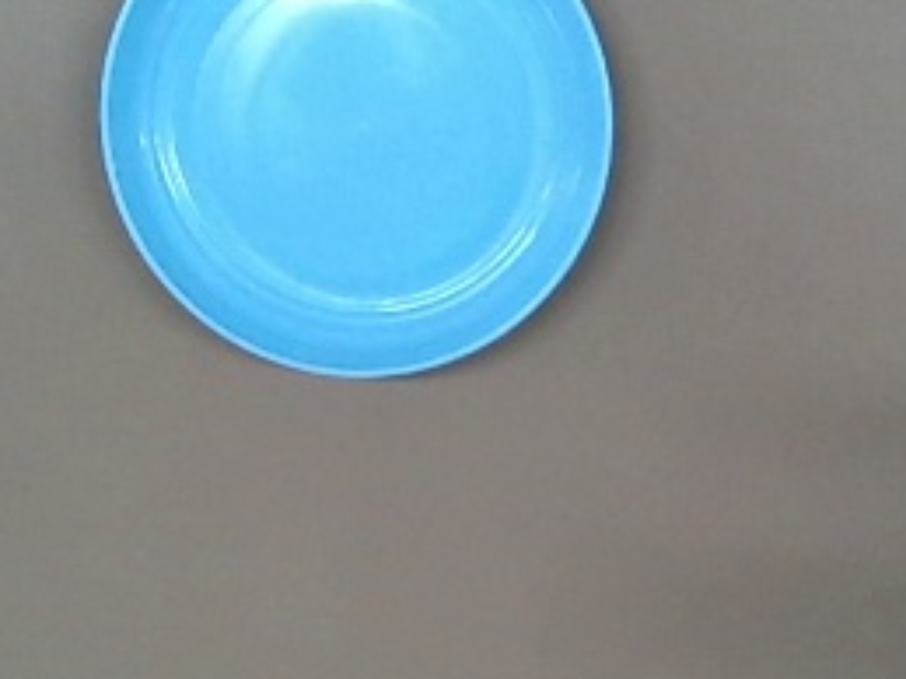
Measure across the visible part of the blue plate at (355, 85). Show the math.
True span ≈ 20.0 cm
Edges: (103, 120), (610, 120)
Span in pixels = 610 − 103 = 507 px
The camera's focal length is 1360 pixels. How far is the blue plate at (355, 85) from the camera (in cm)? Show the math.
Depth = focal length × true span / span in pixels = 1360 × 20.0 / 507 = 53.6 cm
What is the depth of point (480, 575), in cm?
59.0
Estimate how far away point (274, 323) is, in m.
0.56
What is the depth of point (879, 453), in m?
0.58
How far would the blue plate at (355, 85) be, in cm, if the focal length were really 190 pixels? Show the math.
Depth = focal length × true span / span in pixels = 190 × 20.0 / 507 = 7.5 cm
